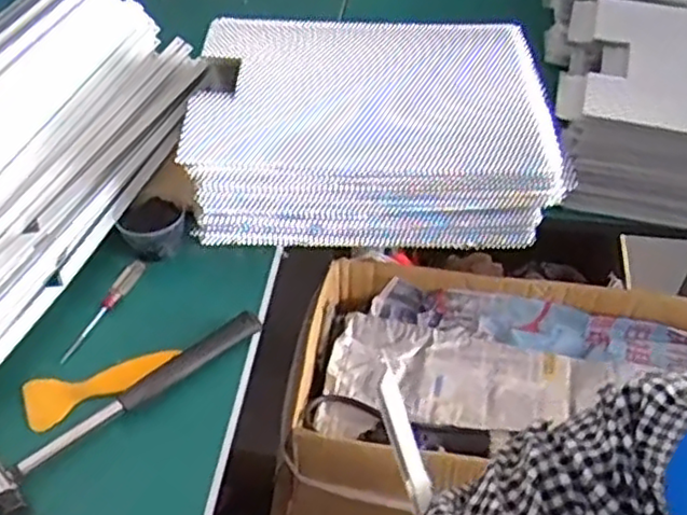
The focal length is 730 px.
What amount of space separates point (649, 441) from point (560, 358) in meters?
0.45

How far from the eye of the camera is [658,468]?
37.7 cm

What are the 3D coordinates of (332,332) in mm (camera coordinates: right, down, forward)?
(-12, 87, 847)

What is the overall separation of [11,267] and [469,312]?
0.51 metres

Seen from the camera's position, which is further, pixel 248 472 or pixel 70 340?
pixel 248 472

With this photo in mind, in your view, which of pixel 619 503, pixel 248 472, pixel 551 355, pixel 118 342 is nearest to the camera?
pixel 619 503

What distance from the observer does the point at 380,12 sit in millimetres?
1199

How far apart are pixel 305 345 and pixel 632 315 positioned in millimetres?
380

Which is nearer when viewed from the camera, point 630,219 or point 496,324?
point 630,219

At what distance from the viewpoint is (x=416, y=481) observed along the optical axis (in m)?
0.44

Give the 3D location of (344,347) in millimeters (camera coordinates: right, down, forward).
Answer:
(1, 101, 822)

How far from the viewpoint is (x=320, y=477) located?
28.13 inches

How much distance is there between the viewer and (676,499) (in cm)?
35.0

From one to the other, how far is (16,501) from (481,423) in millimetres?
450

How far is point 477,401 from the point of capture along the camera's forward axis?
2.587 ft

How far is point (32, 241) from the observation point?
2.078 ft

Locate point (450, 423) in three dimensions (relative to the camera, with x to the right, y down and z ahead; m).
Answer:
(0.112, 0.175, 0.761)

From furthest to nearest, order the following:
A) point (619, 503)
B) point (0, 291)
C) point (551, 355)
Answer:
1. point (551, 355)
2. point (0, 291)
3. point (619, 503)

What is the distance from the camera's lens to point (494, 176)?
0.65 meters

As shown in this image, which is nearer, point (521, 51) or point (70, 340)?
point (70, 340)

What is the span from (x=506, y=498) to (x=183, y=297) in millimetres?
398

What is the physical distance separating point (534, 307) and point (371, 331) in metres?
0.20

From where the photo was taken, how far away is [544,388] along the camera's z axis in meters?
0.80
